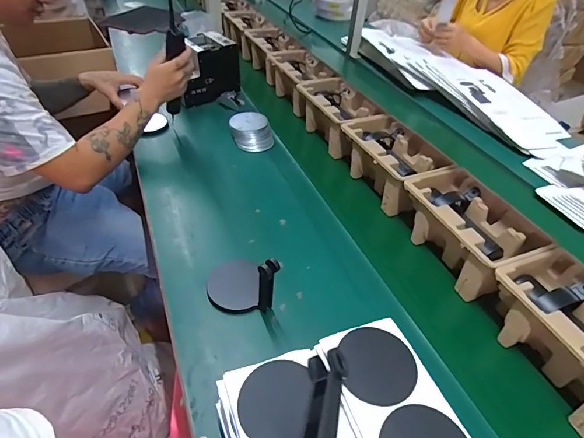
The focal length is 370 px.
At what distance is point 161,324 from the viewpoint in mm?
1245

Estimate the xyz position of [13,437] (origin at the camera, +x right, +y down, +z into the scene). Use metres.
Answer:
(-0.222, 0.173, 0.297)

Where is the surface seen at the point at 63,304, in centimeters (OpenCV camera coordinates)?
(-55.0, 20.7, 90.1)

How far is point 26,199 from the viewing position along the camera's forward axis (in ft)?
2.80

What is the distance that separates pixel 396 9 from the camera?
8.212 ft

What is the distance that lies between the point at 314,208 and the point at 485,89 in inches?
33.84

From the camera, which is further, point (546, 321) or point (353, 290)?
point (353, 290)

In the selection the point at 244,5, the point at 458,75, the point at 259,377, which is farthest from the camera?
the point at 244,5

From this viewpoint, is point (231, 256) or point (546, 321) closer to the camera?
point (546, 321)

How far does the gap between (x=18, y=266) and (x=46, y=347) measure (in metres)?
0.28

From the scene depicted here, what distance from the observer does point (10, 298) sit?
771 mm

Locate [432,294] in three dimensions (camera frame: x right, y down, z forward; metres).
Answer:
(0.257, 0.139, 0.681)

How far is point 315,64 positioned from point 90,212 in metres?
0.77

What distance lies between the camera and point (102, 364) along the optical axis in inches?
33.42

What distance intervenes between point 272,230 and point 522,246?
0.42 m

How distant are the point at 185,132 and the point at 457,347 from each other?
0.77 m

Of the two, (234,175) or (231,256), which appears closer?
(231,256)

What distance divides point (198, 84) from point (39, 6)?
1.240ft

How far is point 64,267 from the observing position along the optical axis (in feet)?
2.92

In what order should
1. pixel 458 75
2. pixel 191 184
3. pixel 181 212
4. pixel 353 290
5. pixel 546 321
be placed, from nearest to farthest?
pixel 546 321, pixel 353 290, pixel 181 212, pixel 191 184, pixel 458 75

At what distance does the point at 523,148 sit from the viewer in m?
1.02

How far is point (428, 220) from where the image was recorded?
0.68 m

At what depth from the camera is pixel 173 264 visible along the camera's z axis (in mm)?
638
